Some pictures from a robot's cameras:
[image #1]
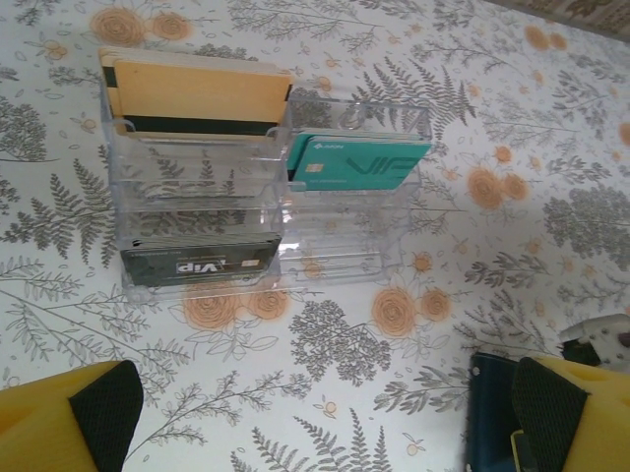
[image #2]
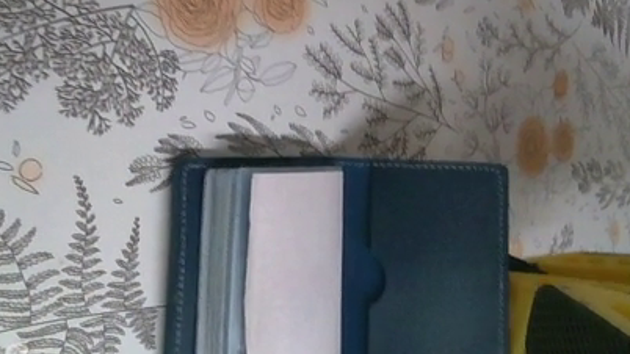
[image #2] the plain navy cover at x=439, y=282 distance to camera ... 0.254 meters
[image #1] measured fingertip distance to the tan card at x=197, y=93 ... 0.167 meters
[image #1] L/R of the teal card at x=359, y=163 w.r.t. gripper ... right
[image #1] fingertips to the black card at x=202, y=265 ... 0.174 meters
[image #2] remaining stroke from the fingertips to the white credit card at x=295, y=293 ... 0.110 meters
